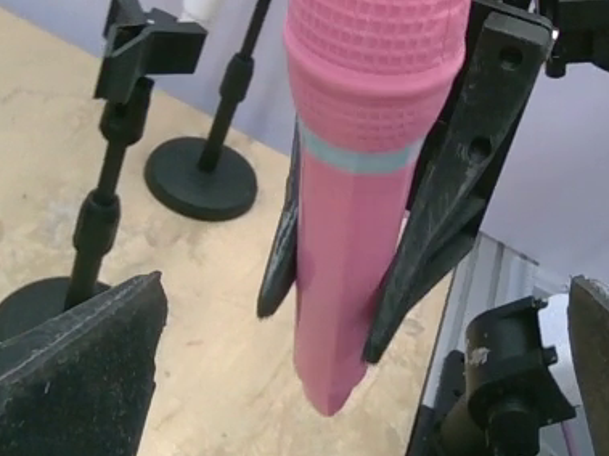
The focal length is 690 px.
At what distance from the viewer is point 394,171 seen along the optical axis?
18.9 centimetres

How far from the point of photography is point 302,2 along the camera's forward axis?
0.516ft

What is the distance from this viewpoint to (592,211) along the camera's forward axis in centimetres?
72.3

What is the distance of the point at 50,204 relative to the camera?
2.041 feet

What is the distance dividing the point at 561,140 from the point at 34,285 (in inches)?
19.89

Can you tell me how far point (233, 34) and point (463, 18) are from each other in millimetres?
618

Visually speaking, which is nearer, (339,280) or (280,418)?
(339,280)

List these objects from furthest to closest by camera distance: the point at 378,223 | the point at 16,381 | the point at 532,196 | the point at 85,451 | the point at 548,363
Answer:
the point at 532,196 → the point at 548,363 → the point at 378,223 → the point at 85,451 → the point at 16,381

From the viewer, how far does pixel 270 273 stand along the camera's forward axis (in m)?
0.247

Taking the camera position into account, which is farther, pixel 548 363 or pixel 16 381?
pixel 548 363

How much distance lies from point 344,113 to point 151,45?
20.9 cm

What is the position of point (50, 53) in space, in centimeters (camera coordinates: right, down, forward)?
(-26.9, -18.8, 77.3)

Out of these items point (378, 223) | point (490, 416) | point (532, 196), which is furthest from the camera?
point (532, 196)

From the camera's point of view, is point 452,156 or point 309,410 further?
point 309,410

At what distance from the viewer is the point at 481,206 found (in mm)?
240

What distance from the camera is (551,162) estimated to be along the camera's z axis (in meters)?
0.709

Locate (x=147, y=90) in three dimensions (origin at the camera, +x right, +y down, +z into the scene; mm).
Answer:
(-82, -73, 377)

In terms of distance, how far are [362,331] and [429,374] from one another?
39.5 cm

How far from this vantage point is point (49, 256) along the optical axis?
0.584 meters

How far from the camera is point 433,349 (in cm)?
64.7

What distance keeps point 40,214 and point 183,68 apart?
11.49 inches

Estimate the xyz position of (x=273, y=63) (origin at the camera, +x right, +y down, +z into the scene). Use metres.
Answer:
(-0.031, -0.179, 0.752)

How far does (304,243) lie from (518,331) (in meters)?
0.294
